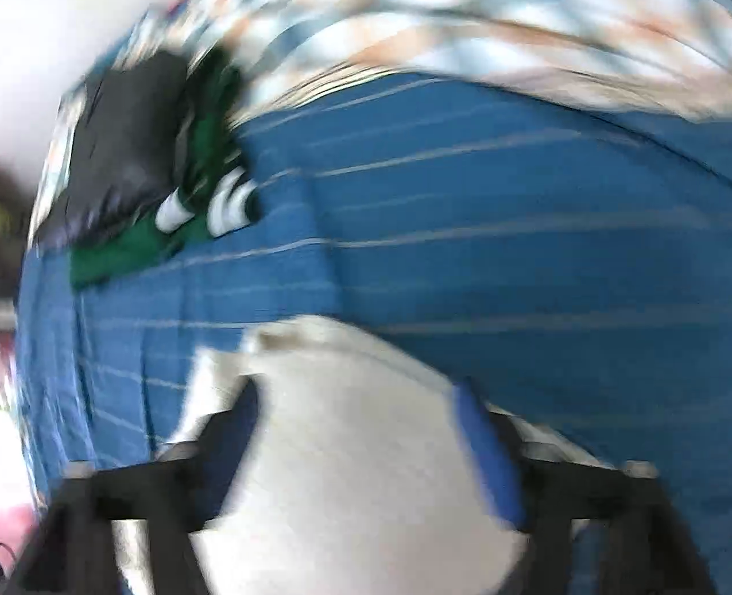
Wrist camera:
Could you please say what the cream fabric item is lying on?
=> A blue striped cloth
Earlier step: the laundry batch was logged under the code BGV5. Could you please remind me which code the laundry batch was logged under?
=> BGV5
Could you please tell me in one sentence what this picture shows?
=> A two-fingered gripper is held over a cream piece of fabric lying on a blue striped cloth, with darker folded fabric items farther back.
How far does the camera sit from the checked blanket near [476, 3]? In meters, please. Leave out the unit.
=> 0.185
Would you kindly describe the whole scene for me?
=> The view looks past a gripper with dark jaws and blue inner pads toward a cream cloth item spread on a blue striped sheet. Black and green folded fabric with white stripes lies at the upper left. A multicoloured patterned cloth runs along the top of the view.
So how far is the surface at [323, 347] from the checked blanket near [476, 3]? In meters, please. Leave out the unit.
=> 0.273
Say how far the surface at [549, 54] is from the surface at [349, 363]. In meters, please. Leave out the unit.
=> 0.244
